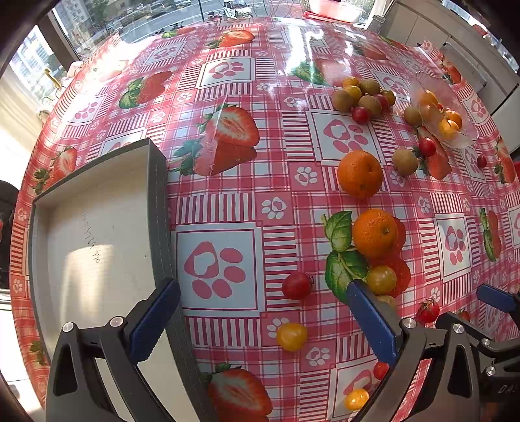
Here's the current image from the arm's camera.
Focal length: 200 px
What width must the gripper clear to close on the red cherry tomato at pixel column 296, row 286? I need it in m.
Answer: Approximately 0.02 m
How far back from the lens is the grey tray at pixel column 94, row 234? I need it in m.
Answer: Approximately 0.15 m
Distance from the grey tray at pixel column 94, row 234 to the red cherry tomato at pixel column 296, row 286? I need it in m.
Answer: Approximately 0.19 m
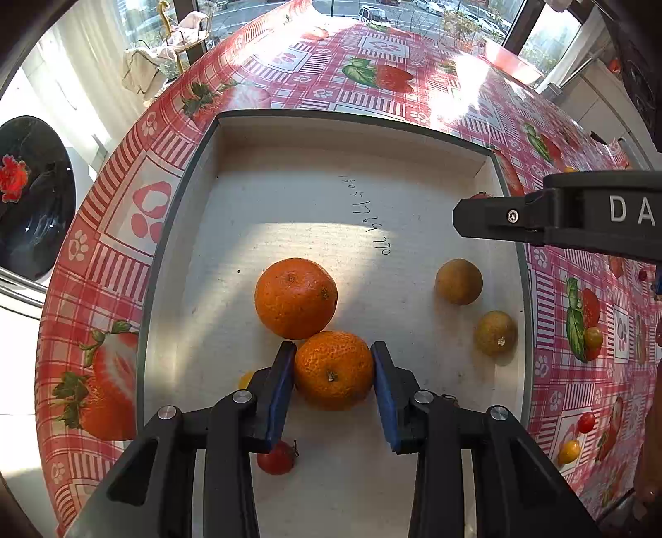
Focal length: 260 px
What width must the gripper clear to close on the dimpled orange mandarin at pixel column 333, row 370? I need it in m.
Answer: Approximately 0.03 m
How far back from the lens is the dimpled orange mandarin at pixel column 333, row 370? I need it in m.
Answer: Approximately 0.10 m
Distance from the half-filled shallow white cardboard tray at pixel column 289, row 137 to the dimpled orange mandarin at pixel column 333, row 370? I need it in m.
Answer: Approximately 0.16 m
